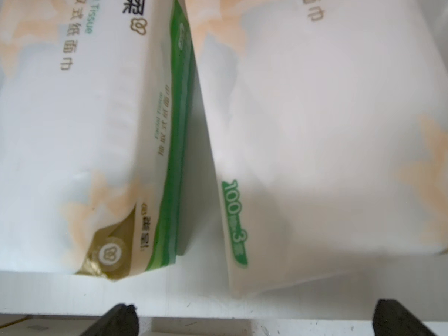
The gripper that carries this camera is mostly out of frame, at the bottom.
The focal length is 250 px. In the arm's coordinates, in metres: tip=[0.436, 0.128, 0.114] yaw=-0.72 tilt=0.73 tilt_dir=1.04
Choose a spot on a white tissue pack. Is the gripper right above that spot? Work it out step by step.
White tissue pack: at (68, 185)
Going straight down, the gripper lands at: (262, 299)
Error right in the image ≈ -0.071 m
Error up in the image ≈ 0.046 m
Image right, in the arm's axes = (cos(yaw), sin(yaw)) = (cos(-0.72), sin(-0.72)) = (0.752, -0.659)
Image up, in the arm's axes = (-sin(yaw), cos(yaw)) = (0.659, 0.752)
Move = error right × image right + error up × image up = -0.071 × (0.752, -0.659) + 0.046 × (0.659, 0.752) = (-0.023, 0.081) m
Target = tip + move = (0.436, 0.128) + (-0.023, 0.081) = (0.413, 0.209) m
Distance to move = √((-0.023)² + 0.081²) = 0.084 m
Lined up (within 0.02 m)? 0.084 ≥ 0.02, so no
